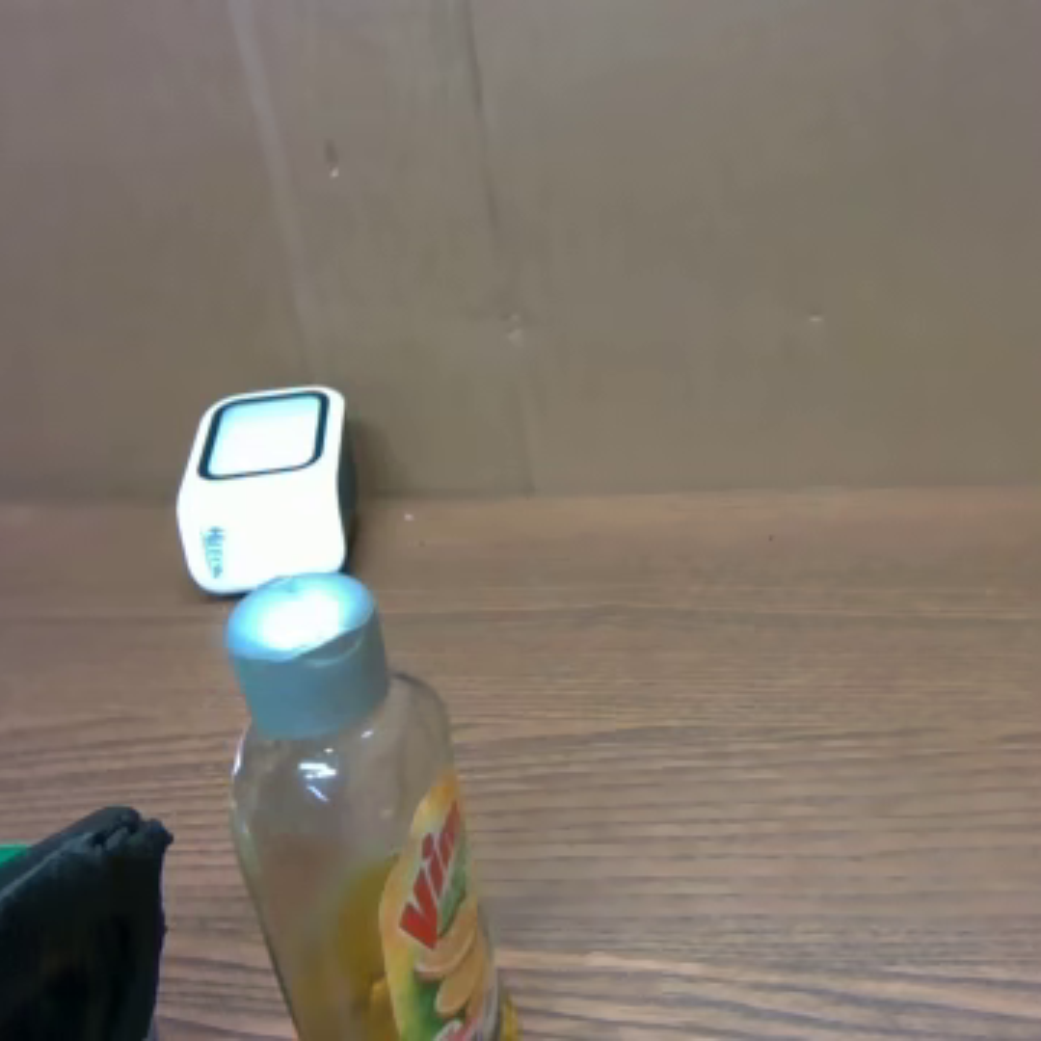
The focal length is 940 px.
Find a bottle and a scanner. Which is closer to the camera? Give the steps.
Bottle: pixel (360, 842), depth ≈ 20.4 cm
Scanner: pixel (264, 490), depth ≈ 53.2 cm
Comparison: 20.4 < 53.2
Answer: bottle
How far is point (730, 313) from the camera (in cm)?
58.3
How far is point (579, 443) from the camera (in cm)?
63.7
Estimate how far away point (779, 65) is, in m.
0.518
